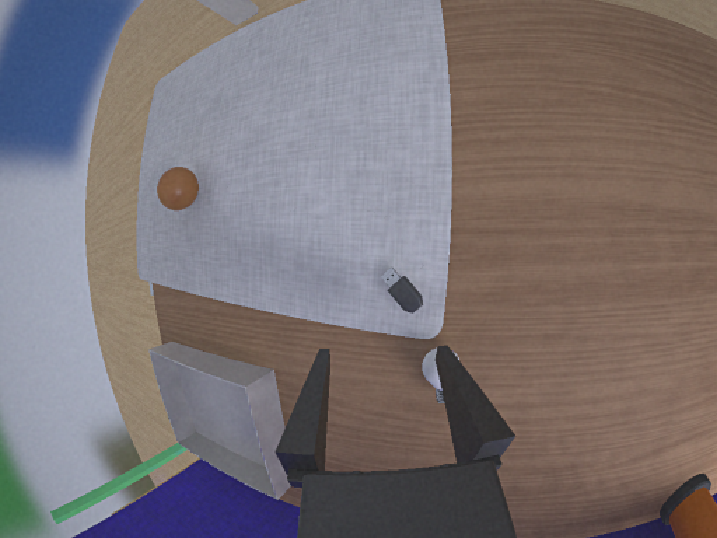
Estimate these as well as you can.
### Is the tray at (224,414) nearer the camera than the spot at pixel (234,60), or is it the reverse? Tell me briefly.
The spot at pixel (234,60) sits closer.

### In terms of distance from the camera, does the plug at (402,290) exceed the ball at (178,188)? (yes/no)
no

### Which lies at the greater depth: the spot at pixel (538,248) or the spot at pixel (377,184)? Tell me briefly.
The spot at pixel (377,184), I'd say.

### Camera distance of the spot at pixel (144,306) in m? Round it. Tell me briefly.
2.01 m from the camera.

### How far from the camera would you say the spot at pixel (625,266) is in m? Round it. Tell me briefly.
Roughly 0.16 m.

